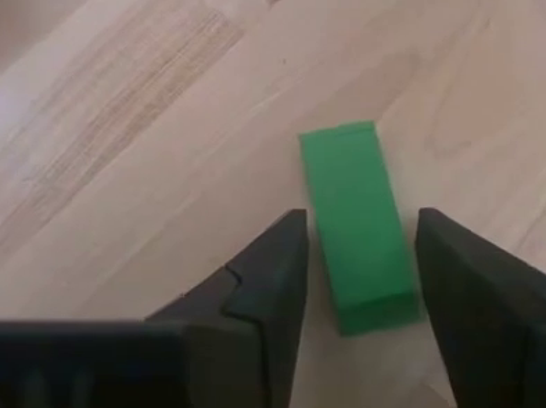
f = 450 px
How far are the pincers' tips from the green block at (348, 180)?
1.7cm
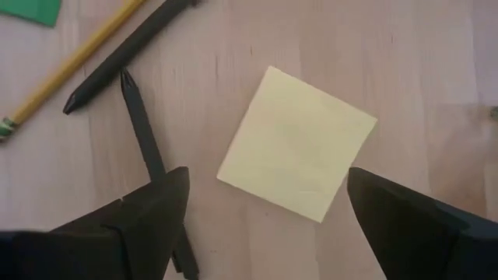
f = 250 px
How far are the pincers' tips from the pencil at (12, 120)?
15.6cm
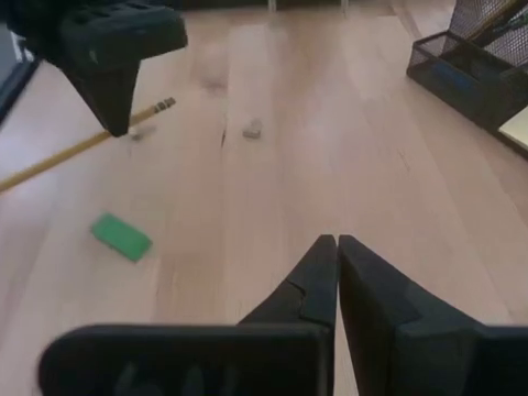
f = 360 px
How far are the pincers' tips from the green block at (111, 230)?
23.0cm
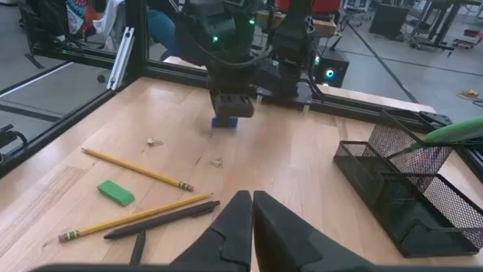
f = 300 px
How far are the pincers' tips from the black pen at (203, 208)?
26.9cm
